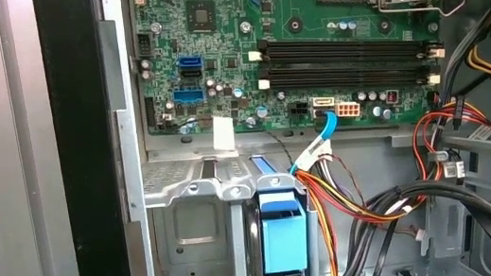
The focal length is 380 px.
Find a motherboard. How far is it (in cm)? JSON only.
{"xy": [270, 41], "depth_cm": 29.3}
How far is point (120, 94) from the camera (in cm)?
14.2
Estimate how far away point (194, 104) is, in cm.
28.9
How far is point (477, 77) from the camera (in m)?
0.34
